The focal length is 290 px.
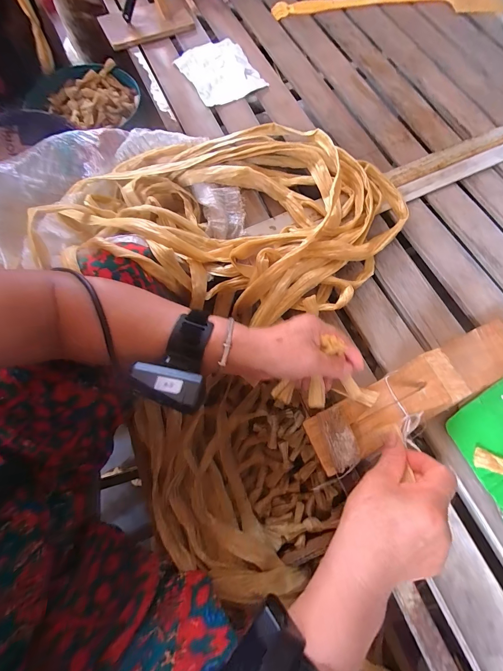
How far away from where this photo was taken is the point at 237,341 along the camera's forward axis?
29.7cm

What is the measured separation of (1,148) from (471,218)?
2.457 feet

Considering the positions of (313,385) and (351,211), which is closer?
(313,385)

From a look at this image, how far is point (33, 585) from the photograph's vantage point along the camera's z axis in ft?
1.044

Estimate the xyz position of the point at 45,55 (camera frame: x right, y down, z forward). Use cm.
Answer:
(-47.0, -65.5, 65.5)

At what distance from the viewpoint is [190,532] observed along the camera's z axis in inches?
16.78

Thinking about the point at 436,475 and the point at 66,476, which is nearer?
the point at 436,475

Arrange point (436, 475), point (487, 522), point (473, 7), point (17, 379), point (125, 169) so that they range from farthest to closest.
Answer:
point (473, 7), point (125, 169), point (17, 379), point (487, 522), point (436, 475)

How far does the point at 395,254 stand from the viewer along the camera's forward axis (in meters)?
0.396

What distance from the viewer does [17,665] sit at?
31.0 centimetres

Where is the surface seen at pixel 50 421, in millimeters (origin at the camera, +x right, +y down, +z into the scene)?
(-232, 95, 387)

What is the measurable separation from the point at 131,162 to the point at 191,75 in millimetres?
227

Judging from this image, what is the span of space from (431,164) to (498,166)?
0.112 m

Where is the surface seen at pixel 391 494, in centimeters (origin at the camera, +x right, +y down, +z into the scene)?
(11.9, 12.8, 24.8)

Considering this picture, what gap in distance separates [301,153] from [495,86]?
423 mm

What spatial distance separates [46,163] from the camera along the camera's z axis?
1.545ft

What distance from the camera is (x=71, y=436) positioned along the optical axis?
16.07 inches

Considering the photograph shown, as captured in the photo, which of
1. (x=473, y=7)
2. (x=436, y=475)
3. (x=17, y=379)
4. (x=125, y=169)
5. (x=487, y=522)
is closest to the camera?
(x=436, y=475)

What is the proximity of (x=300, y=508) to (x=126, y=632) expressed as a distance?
0.242m

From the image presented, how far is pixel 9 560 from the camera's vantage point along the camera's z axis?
1.036 feet

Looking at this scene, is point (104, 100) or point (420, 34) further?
point (104, 100)

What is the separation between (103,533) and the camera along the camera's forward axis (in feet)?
1.350

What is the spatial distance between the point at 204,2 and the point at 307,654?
989 millimetres
